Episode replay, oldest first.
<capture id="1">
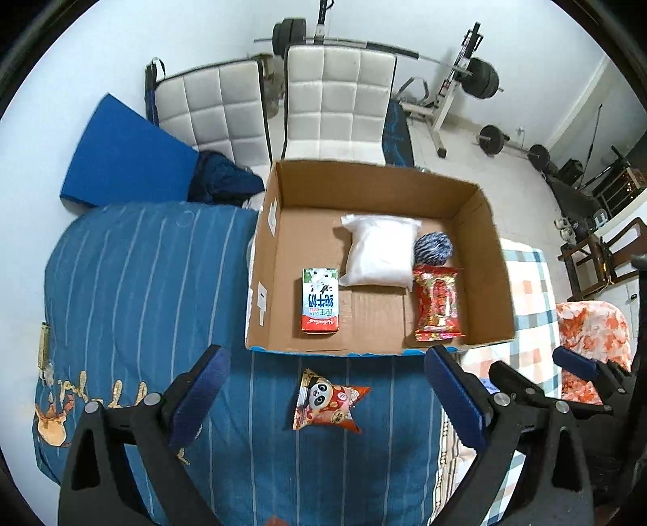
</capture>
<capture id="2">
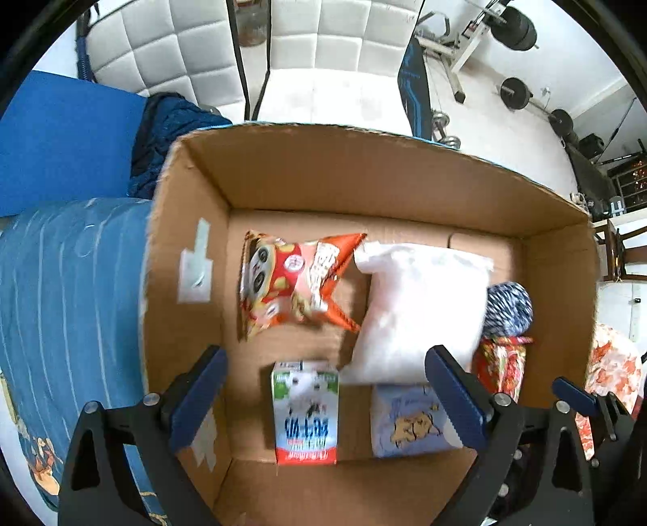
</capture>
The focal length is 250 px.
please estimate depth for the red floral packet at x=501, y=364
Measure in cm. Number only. 18.1
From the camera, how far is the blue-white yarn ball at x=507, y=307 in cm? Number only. 16.8
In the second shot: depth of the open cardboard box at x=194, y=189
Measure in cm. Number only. 12.3
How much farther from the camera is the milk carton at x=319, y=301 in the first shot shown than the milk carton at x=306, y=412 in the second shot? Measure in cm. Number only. 16.4
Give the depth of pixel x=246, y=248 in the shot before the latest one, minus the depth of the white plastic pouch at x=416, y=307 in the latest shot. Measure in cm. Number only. 22.4
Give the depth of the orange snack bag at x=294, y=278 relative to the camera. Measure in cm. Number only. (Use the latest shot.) 15.1
